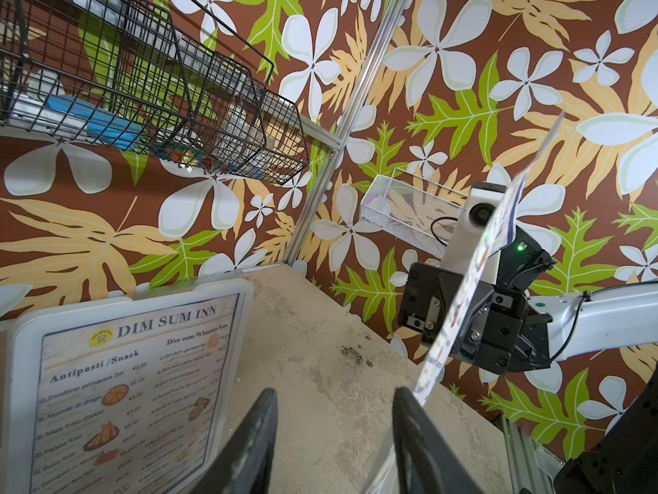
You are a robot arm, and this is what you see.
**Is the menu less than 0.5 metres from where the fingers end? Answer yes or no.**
Yes.

